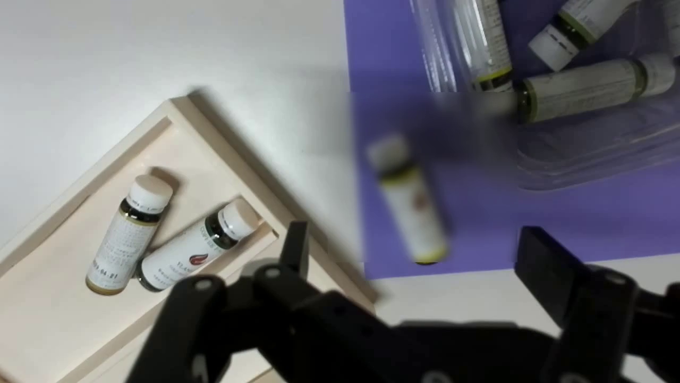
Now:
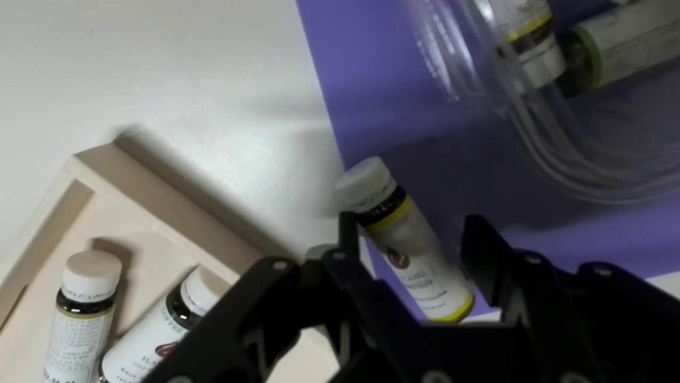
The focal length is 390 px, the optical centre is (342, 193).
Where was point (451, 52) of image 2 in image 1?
[446, 81]
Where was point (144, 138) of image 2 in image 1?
[211, 98]
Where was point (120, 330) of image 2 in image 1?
[156, 242]
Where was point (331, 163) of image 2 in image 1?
[345, 142]
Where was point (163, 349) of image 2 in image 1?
[195, 259]
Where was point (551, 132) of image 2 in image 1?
[501, 147]
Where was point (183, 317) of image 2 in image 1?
[216, 236]
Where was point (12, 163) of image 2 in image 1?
[104, 97]
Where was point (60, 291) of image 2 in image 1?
[125, 200]
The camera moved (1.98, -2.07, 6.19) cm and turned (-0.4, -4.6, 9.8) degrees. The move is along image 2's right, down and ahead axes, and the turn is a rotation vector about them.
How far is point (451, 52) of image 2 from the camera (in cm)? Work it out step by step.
Match in image 1: (446, 81)
Lens distortion: small
Corrected for the turn = (446, 81) rotated by (0.4, 4.6, -9.8) degrees = (459, 56)
Parallax in x = 459 − 451 = 8 px, too small to triangulate
Estimated depth ≈ 14.8 cm
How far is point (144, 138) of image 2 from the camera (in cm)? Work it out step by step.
Match in image 1: (211, 98)
Lens distortion: small
Corrected for the turn = (211, 98) rotated by (0.4, 4.6, -9.8) degrees = (231, 118)
Parallax in x = 231 − 144 = 87 px
Pixels from centre = 231 − 342 = -111 px
Depth = (focal length × move right − pixels from centre × move ahead) / parallax = (390 × 1.98 − (-111) × 6.19) / 87 = (772.2 − (-687.09)) / 87 = 1459.29 / 87 = 16.8 cm
